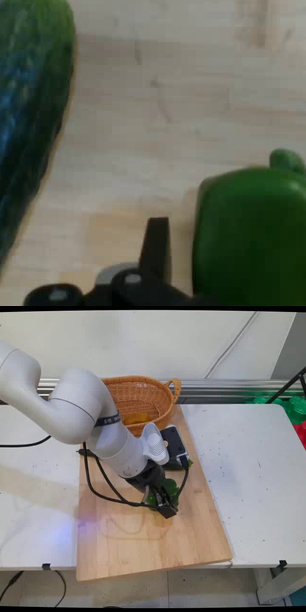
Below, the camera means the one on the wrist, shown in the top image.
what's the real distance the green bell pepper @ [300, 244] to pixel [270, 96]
About 9.1 centimetres.
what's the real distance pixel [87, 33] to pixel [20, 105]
About 5.7 centimetres.
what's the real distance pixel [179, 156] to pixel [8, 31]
About 8.1 centimetres.
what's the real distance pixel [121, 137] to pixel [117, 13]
About 5.5 centimetres.
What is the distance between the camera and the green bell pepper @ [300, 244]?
About 16.0 centimetres.
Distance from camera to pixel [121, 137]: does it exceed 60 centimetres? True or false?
False.
